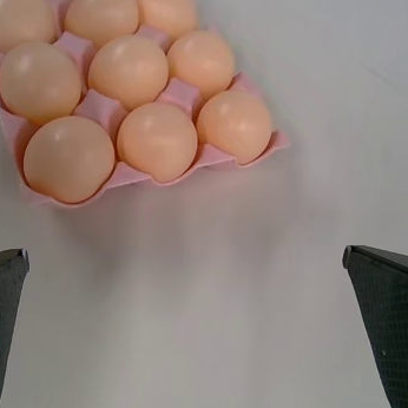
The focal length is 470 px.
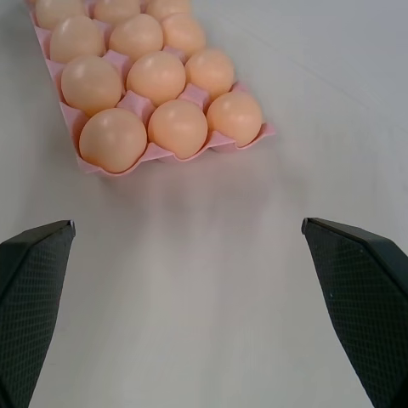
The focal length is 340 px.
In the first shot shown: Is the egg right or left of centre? left
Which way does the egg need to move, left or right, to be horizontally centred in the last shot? right
